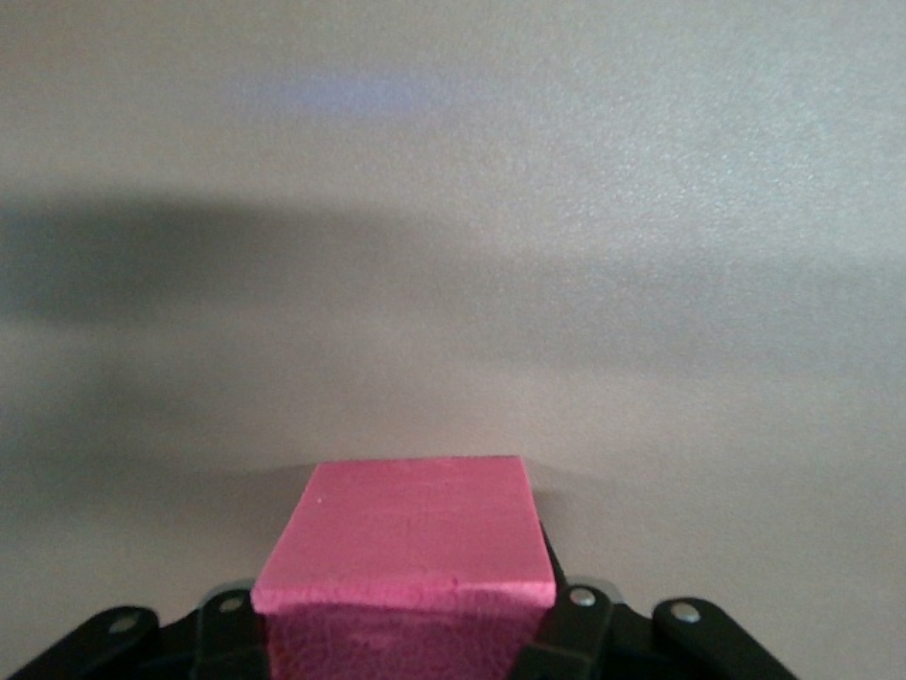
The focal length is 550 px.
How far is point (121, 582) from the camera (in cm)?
17.0
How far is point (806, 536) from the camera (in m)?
0.169
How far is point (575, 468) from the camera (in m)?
0.162
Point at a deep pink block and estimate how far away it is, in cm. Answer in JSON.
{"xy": [406, 570], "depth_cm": 10.8}
